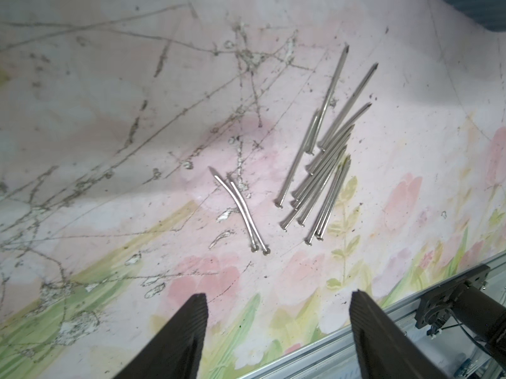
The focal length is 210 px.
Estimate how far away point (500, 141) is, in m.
0.287
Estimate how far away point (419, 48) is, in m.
0.177
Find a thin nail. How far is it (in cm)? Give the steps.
Pixel: (306, 136)
Edges: (277, 206), (315, 111)
Size in pixels = √((315 − 277)² + (206 − 111)²) = 102 px
Actual size ≈ 7.4 cm
Depth = focal length × actual size ÷ size in pixels = 210 × 7.4 ÷ 102 = 15.2 cm
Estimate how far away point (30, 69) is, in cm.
9.3
